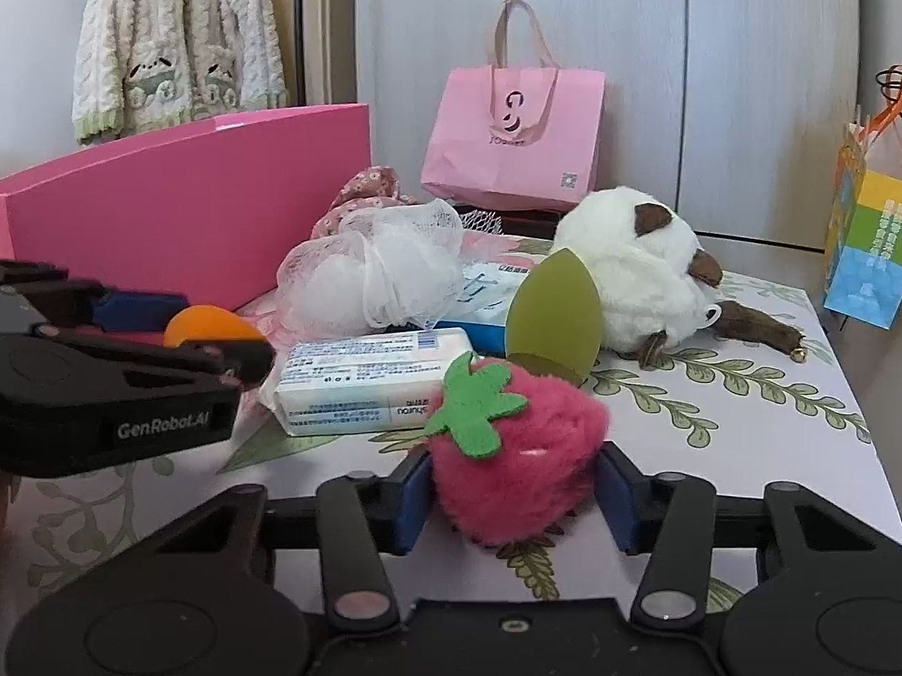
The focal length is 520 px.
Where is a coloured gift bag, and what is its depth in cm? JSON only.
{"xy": [877, 241], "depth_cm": 49.7}
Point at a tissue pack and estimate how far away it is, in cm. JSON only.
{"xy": [374, 391], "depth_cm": 18.5}
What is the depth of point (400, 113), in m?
1.028
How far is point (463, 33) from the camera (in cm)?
91.3
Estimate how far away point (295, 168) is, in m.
0.306
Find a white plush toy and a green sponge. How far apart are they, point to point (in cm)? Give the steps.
White plush toy: pixel (632, 267), depth ≈ 21.7 cm
Green sponge: pixel (554, 316), depth ≈ 20.4 cm
Difference in the image plane ≈ 4.1 cm
Depth difference = 21.7 − 20.4 = 1.3 cm
Distance = √(difference in the image plane² + depth difference²) = √(4.1² + 1.3²) = 4.3 cm
